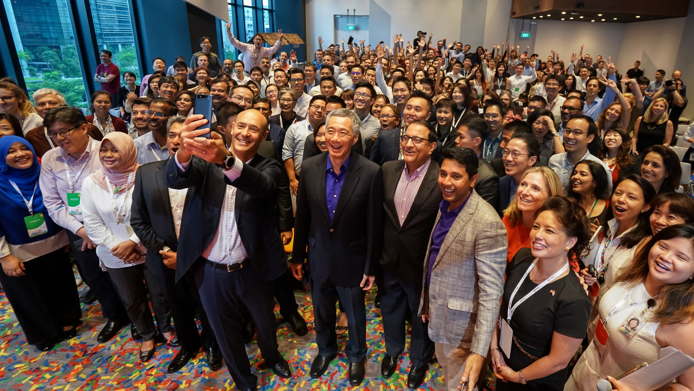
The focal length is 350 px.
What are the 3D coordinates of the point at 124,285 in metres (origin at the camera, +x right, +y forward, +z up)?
(-1.72, 2.73, -0.69)

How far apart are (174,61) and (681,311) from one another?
10090 mm

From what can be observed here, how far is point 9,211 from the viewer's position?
267 centimetres

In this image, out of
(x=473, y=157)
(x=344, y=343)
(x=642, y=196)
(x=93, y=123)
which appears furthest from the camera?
(x=93, y=123)

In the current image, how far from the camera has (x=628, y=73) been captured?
1135 cm

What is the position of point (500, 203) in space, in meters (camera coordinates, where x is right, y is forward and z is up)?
(1.22, 2.81, -0.06)

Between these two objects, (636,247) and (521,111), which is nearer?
(636,247)

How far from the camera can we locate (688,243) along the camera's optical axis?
1520mm

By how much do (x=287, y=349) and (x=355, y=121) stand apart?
6.43 feet

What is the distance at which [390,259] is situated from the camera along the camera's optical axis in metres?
2.36

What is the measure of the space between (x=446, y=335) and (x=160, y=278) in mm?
1998

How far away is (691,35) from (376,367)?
15505 mm

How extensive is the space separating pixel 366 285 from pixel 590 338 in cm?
156

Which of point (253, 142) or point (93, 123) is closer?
point (253, 142)

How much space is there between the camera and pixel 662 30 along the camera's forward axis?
43.1ft

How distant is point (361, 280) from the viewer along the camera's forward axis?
2.44m

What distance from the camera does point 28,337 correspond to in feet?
9.66

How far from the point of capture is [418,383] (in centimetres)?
258

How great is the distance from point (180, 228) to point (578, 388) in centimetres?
237

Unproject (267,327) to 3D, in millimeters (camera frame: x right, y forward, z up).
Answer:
(-554, 2475, -919)

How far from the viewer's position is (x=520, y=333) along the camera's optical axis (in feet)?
5.82

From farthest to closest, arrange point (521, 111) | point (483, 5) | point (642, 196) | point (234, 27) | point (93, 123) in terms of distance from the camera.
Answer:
point (483, 5) → point (234, 27) → point (521, 111) → point (93, 123) → point (642, 196)

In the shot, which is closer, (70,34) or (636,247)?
(636,247)
